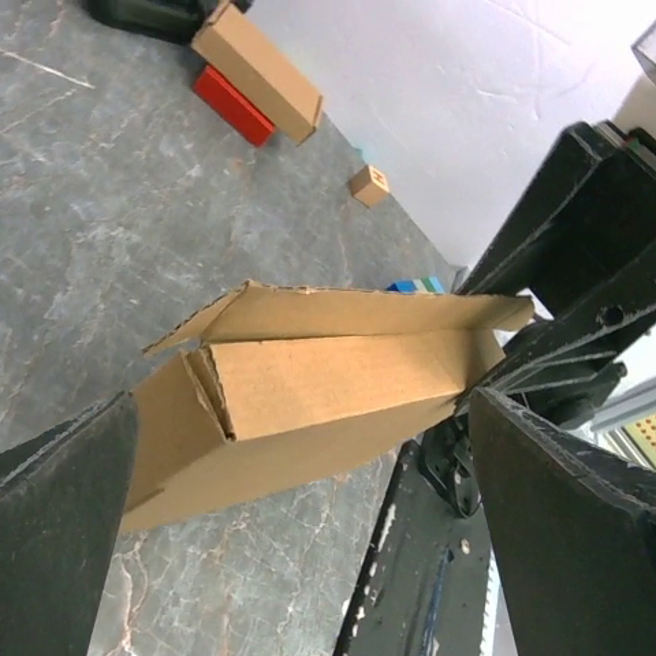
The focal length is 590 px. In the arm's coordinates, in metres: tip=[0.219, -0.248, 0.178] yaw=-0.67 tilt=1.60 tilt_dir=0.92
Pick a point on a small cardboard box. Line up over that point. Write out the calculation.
Small cardboard box: at (325, 369)
Where the gripper would land: (221, 457)
Gap right in the picture ≈ 0.033 m
Gap up in the picture ≈ 0.041 m
Picture right, in the arm's axes = (cos(yaw), sin(yaw)) = (cos(-0.67), sin(-0.67)) = (0.784, -0.621)
Picture up, in the arm's axes = (-sin(yaw), cos(yaw)) = (0.621, 0.784)
Move = gap right × picture right + gap up × picture up = 0.033 × (0.784, -0.621) + 0.041 × (0.621, 0.784) = (0.051, 0.012) m
Goal = tip + move = (0.219, -0.248) + (0.051, 0.012) = (0.270, -0.236) m
Distance to move = √(0.051² + 0.012²) = 0.052 m
Lined up to begin with (within 0.02 m)? 0.052 ≥ 0.02, so no
